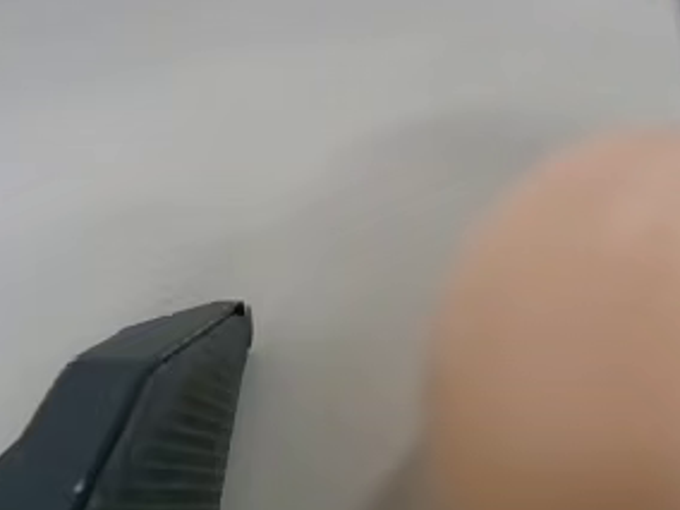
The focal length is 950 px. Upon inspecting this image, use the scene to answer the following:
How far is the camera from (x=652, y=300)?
0.070 metres

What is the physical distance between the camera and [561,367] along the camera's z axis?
0.232ft

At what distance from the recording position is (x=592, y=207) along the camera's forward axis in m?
0.076

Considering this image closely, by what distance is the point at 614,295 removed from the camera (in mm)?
71

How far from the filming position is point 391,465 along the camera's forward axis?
9.5cm

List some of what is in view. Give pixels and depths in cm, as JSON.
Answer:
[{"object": "egg", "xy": [671, 384], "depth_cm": 6.7}]

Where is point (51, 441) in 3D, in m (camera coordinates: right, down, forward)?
(-0.020, 0.013, 0.069)

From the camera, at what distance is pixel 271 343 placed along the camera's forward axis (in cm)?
10.4

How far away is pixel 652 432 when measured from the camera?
66 mm

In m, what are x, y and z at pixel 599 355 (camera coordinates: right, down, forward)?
(0.020, 0.008, 0.070)

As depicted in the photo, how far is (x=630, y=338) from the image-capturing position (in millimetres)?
69
